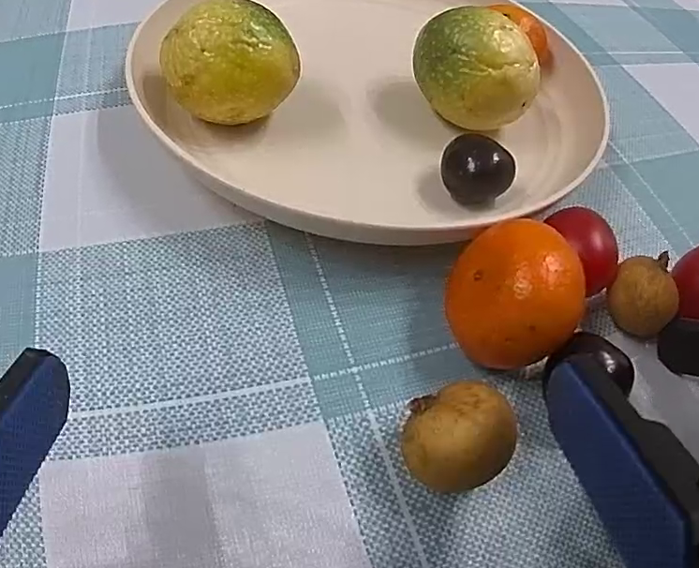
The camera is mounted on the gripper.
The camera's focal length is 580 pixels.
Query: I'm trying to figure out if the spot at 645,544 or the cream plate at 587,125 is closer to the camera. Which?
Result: The spot at 645,544
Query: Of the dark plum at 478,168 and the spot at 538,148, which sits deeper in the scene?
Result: The spot at 538,148
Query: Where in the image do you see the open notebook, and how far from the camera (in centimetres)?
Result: Not in view
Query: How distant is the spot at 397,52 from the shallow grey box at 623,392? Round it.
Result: Shallow grey box not visible
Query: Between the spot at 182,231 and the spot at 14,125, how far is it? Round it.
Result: 11 centimeters
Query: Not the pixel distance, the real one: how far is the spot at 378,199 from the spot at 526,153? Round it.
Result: 8 centimeters
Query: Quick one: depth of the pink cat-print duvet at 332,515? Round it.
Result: Not visible
